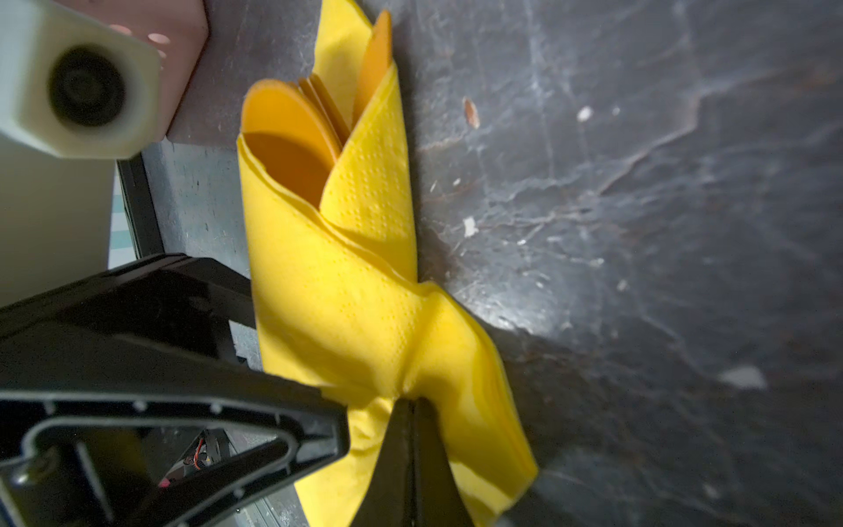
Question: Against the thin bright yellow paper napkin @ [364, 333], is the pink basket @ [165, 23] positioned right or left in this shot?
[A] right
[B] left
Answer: [B]

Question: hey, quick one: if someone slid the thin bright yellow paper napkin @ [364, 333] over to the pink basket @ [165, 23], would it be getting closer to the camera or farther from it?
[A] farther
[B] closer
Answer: [A]

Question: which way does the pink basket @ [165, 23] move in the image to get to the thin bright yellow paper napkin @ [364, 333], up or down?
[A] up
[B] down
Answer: [B]

